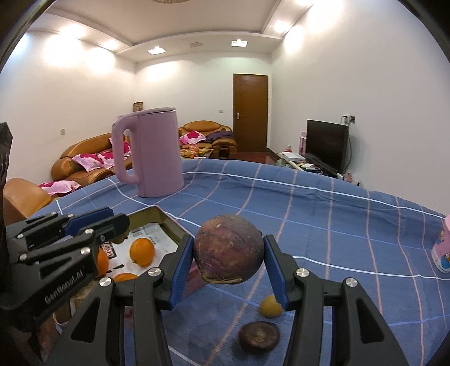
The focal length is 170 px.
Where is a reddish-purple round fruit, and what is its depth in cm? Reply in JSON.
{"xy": [228, 245], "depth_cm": 9.7}
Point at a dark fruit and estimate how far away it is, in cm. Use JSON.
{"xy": [258, 337], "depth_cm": 10.9}
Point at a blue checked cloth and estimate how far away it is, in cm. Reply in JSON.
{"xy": [341, 230], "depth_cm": 26.8}
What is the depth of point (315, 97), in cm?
179.8
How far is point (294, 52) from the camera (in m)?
2.042
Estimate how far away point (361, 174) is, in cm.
116.6
